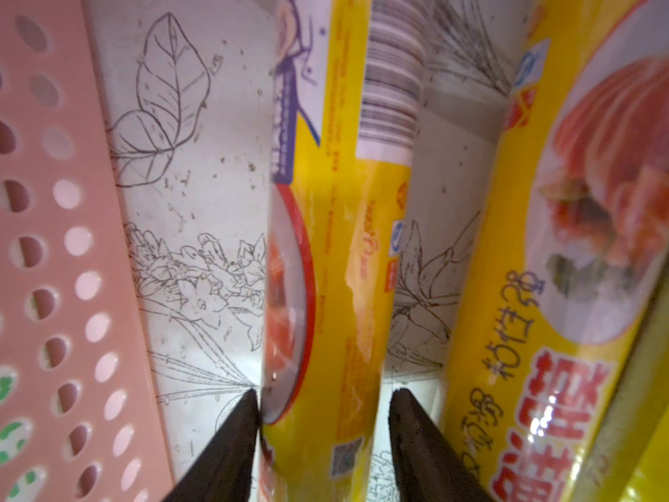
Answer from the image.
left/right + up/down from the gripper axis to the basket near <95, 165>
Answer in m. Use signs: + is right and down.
-0.085, -0.067
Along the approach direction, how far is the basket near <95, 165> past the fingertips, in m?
0.040
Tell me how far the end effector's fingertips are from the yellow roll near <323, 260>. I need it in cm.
5.5
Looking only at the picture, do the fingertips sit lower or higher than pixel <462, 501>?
higher
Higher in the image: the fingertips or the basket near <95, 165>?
the basket near <95, 165>
